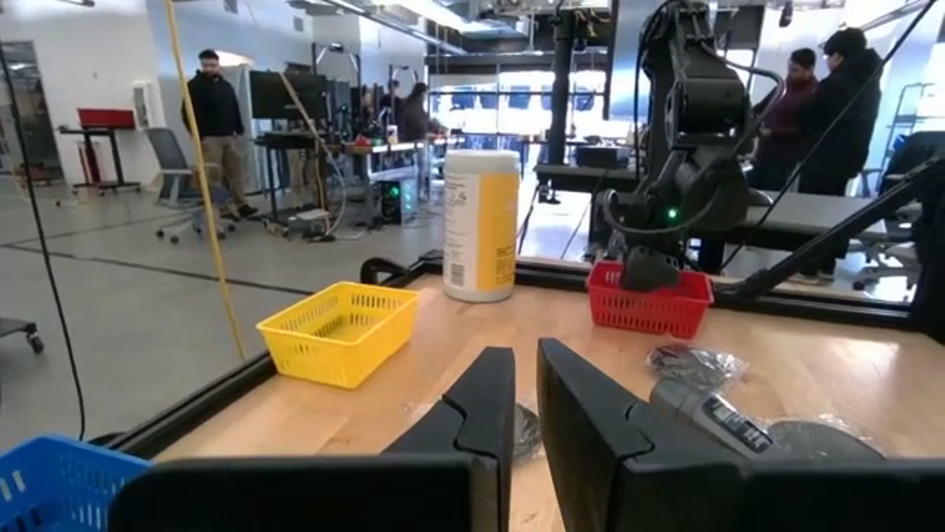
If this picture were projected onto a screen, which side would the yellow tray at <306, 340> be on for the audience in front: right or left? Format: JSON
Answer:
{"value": "left"}
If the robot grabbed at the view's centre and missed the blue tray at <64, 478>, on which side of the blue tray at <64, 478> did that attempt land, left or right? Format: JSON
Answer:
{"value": "right"}
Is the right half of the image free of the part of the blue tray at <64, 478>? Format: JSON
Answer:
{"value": "yes"}
